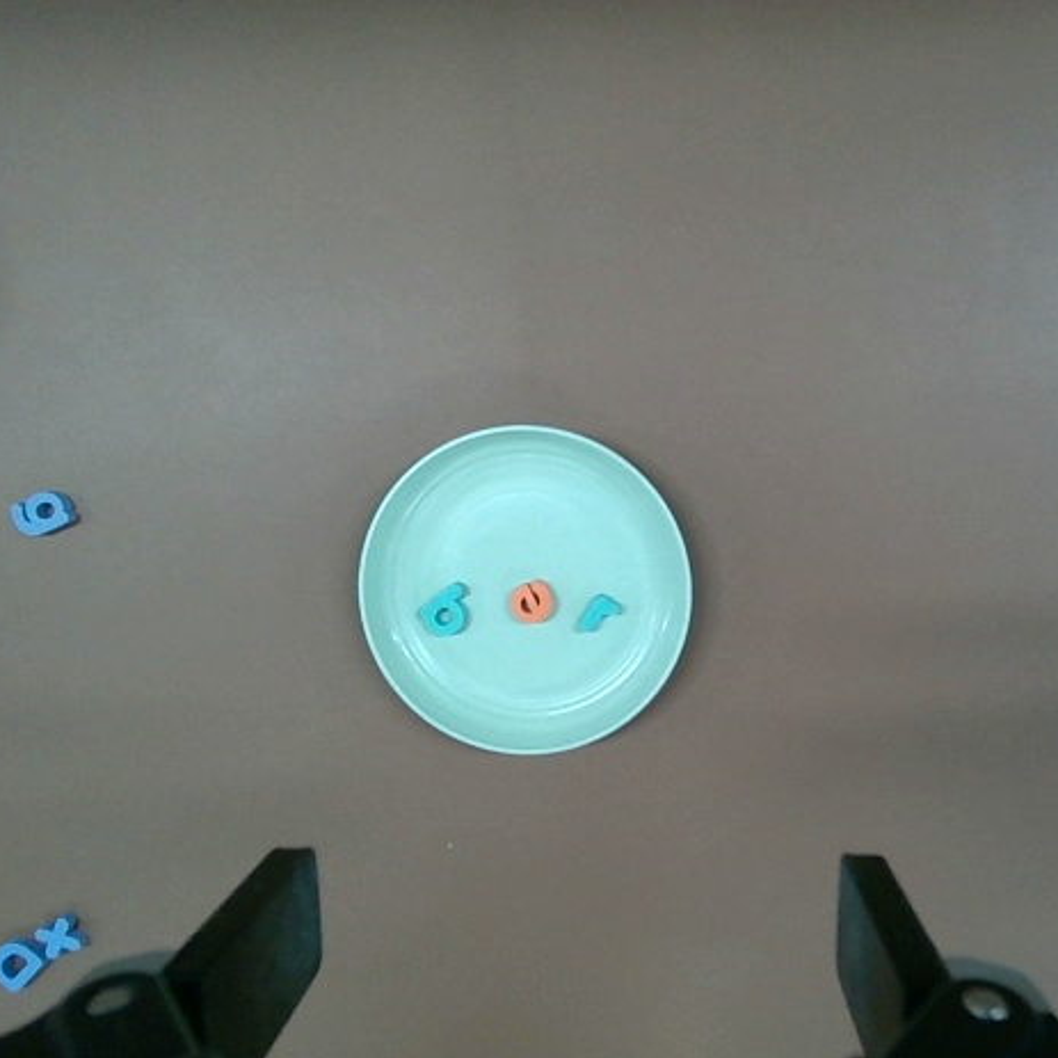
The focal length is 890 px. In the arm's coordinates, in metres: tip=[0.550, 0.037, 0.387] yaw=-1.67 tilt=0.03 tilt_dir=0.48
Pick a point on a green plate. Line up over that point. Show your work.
Green plate: pixel (506, 508)
Going straight down, the gripper lands at: (632, 591)
Error right in the image ≈ -0.077 m
Error up in the image ≈ 0.053 m
Image right, in the arm's axes = (cos(yaw), sin(yaw)) = (cos(-1.67), sin(-1.67)) = (-0.099, -0.995)
Image up, in the arm's axes = (-sin(yaw), cos(yaw)) = (0.995, -0.099)
Move = error right * image right + error up * image up = -0.077 * (-0.099, -0.995) + 0.053 * (0.995, -0.099) = (0.060, 0.071) m
Target = tip + move = (0.550, 0.037) + (0.060, 0.071) = (0.610, 0.108) m
Length of the move = sqrt(0.060^2 + 0.071^2) = 0.093 m
Lined up to begin with (within 0.02 m)? 0.093 >= 0.02, so no
